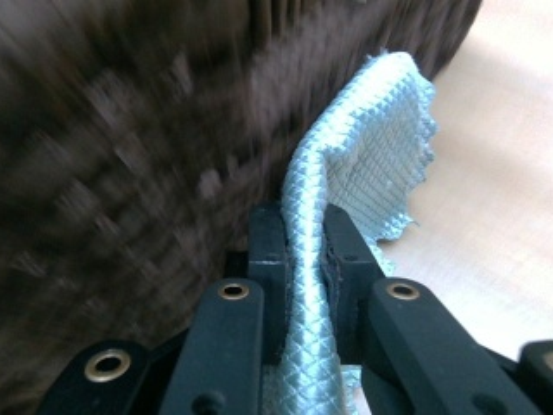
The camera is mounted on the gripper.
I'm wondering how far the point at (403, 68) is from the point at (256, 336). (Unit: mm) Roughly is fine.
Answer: 103 millimeters.
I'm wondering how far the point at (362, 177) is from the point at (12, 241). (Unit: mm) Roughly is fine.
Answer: 112 millimeters.
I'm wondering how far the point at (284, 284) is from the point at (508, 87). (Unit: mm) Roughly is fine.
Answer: 211 millimeters.
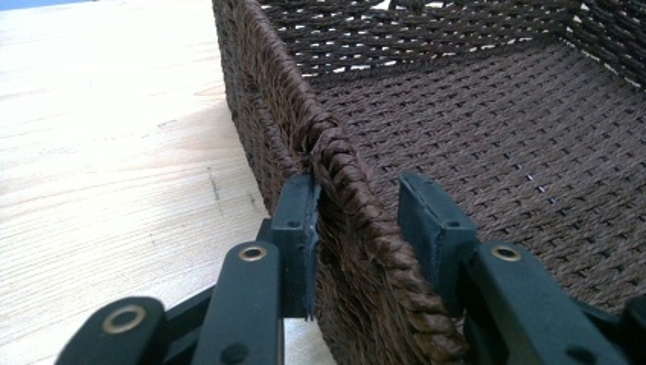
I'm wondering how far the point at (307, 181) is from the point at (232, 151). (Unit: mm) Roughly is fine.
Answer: 160 millimeters.
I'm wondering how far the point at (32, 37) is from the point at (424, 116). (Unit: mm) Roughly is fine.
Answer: 358 millimeters.
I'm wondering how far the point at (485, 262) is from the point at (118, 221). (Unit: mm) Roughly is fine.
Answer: 209 millimeters.
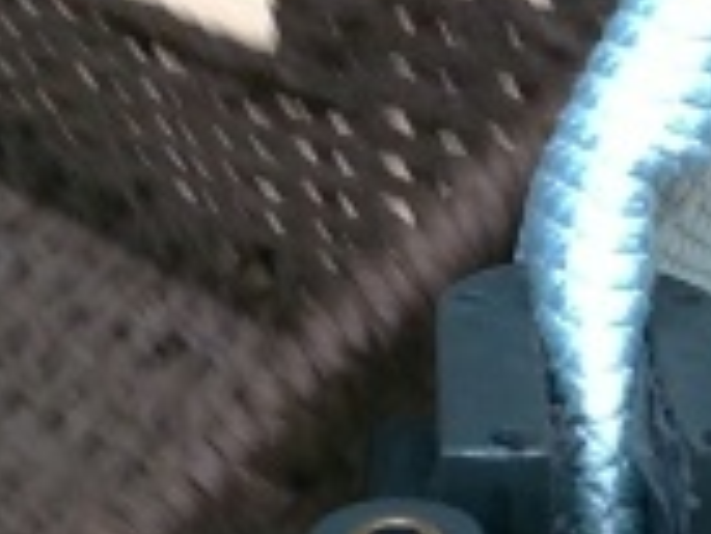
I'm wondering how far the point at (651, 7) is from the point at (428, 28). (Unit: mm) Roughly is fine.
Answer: 96 millimeters.
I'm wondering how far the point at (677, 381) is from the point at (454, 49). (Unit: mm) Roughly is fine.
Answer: 130 millimeters.
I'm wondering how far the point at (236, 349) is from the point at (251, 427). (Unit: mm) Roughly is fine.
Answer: 146 millimeters.
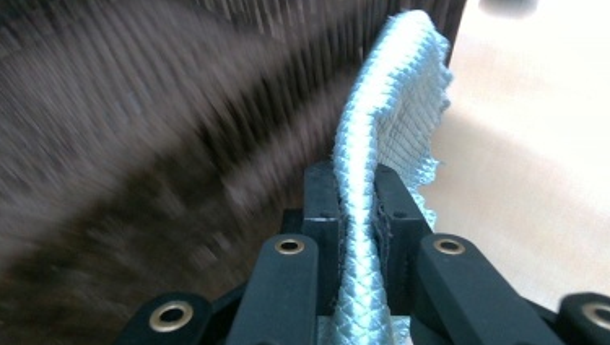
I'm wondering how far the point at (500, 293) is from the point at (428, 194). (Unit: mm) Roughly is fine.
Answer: 144 millimeters.
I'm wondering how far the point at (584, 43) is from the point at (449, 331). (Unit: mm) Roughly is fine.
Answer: 301 millimeters.
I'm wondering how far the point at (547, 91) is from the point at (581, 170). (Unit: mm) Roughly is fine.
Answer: 67 millimeters.
